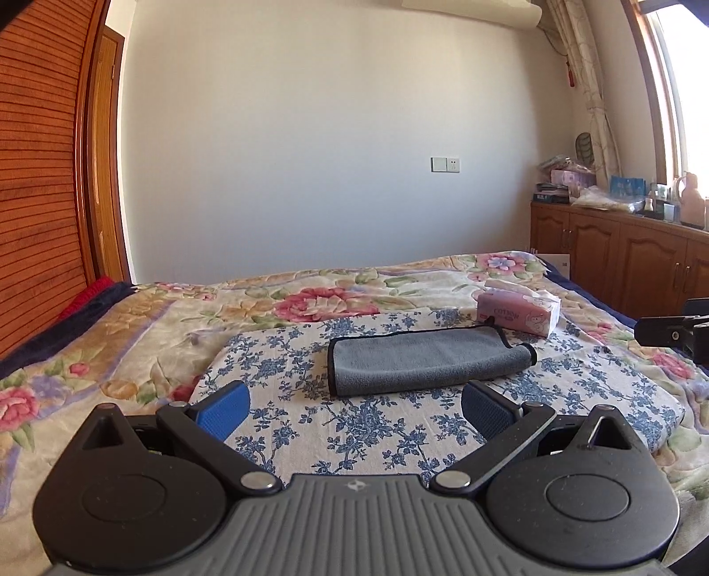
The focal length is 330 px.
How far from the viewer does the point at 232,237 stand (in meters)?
1.704

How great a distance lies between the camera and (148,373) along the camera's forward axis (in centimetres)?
50.5

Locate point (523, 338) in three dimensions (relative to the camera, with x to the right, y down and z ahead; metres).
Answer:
(0.295, 0.056, 0.537)

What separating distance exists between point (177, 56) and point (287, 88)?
763 mm

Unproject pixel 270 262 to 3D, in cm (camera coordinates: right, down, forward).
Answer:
(-48.3, -25.0, 177.1)

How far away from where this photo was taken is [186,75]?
53.10 inches

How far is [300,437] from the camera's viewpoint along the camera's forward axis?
0.337 metres

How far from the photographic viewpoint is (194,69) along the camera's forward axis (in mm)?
1341

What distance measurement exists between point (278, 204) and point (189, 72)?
1.009m

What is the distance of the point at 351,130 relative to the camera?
158.3 centimetres

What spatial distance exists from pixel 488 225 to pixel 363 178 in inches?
30.99

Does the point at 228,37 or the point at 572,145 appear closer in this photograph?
the point at 228,37

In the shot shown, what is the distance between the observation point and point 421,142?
1631mm

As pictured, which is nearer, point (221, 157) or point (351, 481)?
point (351, 481)

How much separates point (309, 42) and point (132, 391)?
1.861 m

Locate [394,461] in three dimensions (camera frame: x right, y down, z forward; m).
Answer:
(0.036, 0.150, 0.294)

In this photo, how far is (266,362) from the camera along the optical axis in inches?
20.28

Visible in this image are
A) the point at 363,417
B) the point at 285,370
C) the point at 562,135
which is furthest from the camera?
the point at 562,135

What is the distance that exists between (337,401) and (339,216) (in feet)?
4.788

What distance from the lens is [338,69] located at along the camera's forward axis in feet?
4.768

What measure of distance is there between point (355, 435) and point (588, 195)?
1.667 m

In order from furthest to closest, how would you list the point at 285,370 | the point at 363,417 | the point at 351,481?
the point at 285,370
the point at 363,417
the point at 351,481

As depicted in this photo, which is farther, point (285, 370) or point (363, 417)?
point (285, 370)
